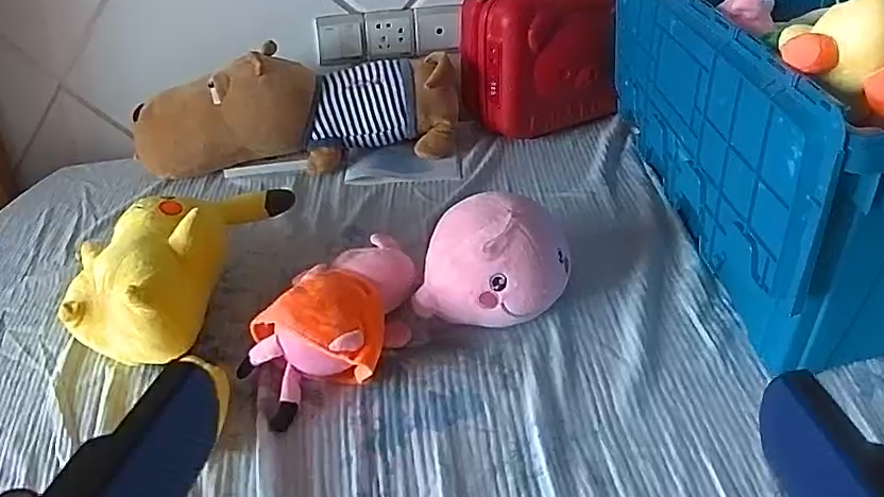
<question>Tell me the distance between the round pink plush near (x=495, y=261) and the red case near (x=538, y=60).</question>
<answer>about 42.5cm</answer>
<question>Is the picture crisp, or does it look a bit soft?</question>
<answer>A bit soft and grainy</answer>
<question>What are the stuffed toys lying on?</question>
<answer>They are lying on a wrinkled, pale striped cloth spread over a flat surface.</answer>
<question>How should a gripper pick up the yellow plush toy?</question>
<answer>Close gently around its soft body and lift it slowly, since the fabric will squash under the grip.</answer>
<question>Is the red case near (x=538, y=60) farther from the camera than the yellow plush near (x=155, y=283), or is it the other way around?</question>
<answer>the red case</answer>
